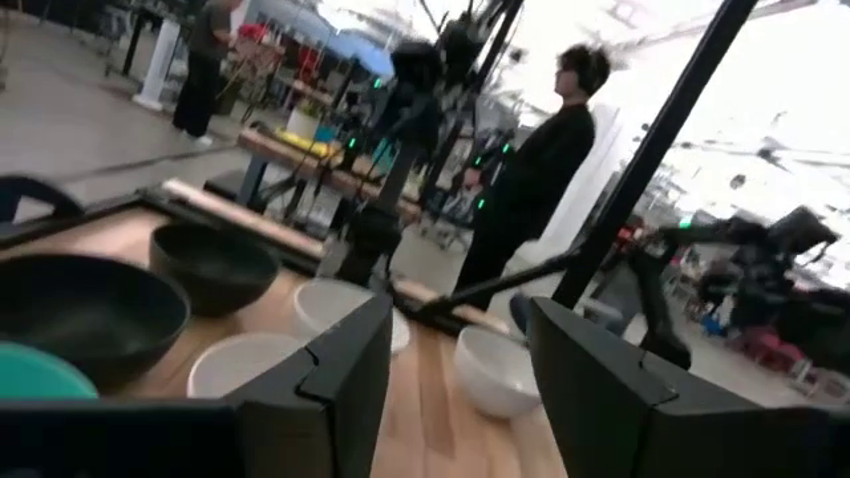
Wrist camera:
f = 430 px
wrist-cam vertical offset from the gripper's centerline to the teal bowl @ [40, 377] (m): down 0.121
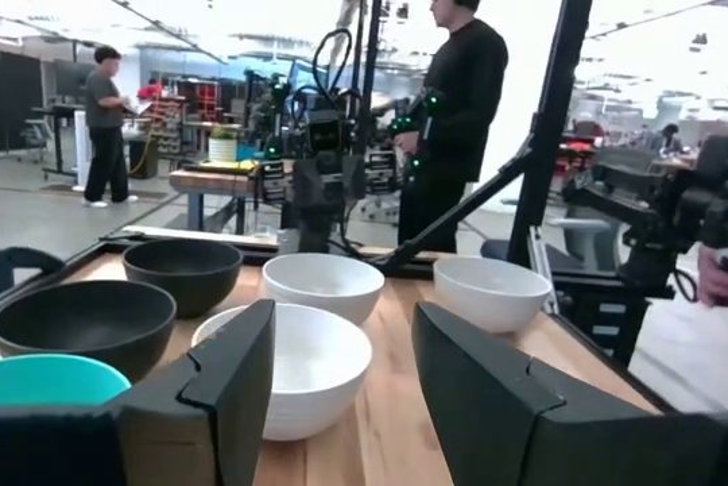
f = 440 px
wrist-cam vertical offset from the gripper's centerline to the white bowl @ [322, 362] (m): down 0.198
